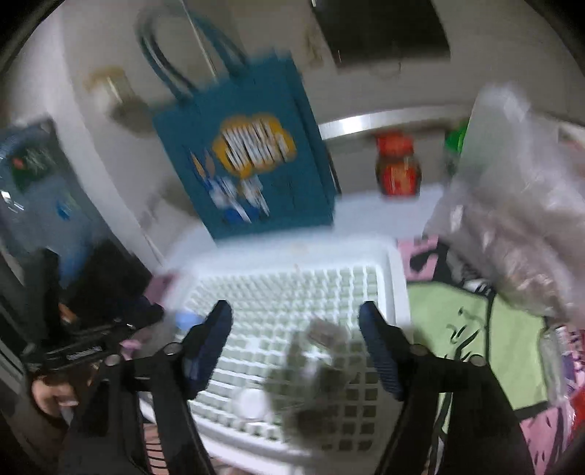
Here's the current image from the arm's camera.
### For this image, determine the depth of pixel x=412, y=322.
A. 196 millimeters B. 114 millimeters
A

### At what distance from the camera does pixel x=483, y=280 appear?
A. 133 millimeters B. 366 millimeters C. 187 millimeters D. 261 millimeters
C

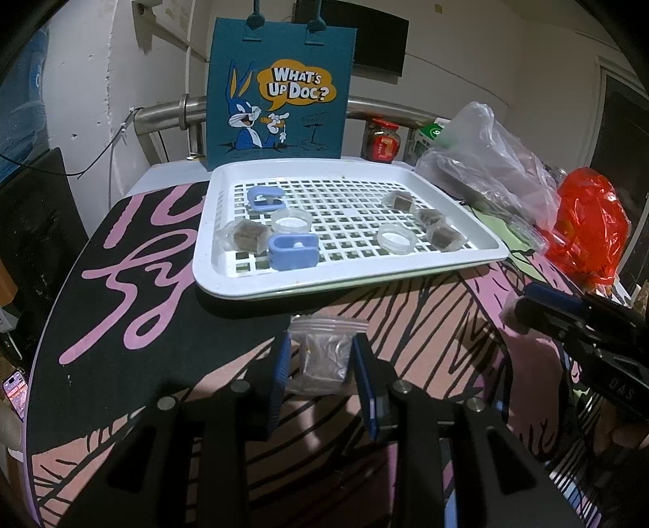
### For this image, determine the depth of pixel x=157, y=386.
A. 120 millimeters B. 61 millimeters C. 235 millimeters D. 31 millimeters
A

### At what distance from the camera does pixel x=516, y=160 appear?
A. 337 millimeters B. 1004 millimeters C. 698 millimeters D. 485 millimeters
A

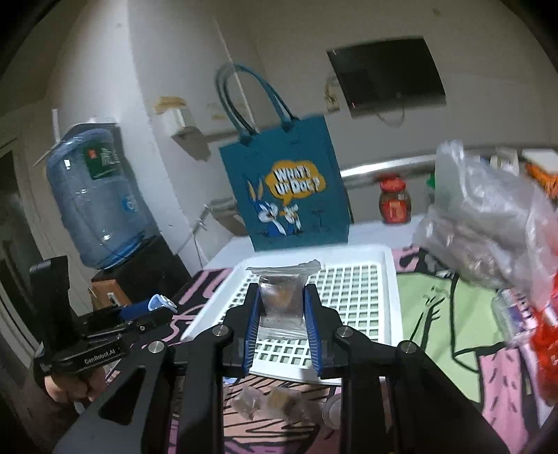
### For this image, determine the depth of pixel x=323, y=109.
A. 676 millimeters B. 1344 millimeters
B

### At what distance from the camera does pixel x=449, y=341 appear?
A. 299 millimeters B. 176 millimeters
B

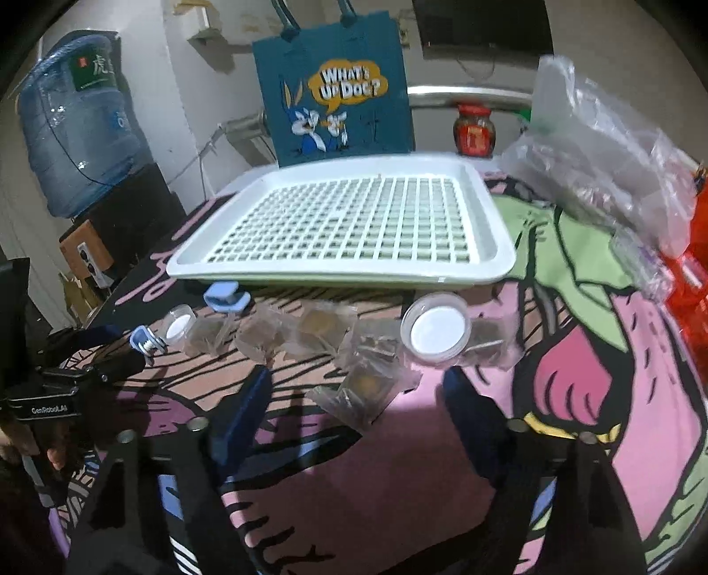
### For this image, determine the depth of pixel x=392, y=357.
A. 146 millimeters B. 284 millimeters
A

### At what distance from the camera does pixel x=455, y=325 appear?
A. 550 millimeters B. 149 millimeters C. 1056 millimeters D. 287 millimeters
B

